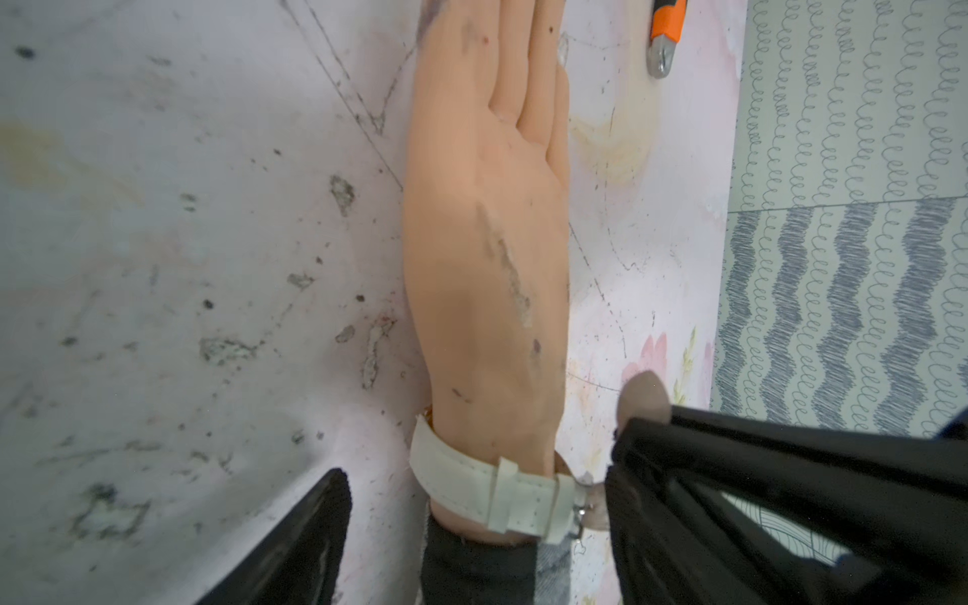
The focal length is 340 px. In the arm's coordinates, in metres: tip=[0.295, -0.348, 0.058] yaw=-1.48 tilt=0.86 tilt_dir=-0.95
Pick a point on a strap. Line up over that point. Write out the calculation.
Strap: at (512, 500)
Going straight down, the gripper lands at: (475, 485)
Gap right in the image ~ 0.010 m
Gap up in the image ~ -0.006 m
Image right, in the arm's axes = (cos(yaw), sin(yaw)) = (cos(-1.48), sin(-1.48)) = (0.091, -0.996)
Image up, in the arm's axes = (-sin(yaw), cos(yaw)) = (0.996, 0.091)
Move = gap right * image right + gap up * image up = 0.010 * (0.091, -0.996) + (-0.006) * (0.996, 0.091) = (-0.005, -0.011) m
Target = tip + move = (0.295, -0.348) + (-0.005, -0.011) = (0.290, -0.359) m
Distance to move = sqrt((-0.005)**2 + (-0.011)**2) = 0.012 m
Already lined up (within 0.02 m)? 0.012 < 0.02, so yes
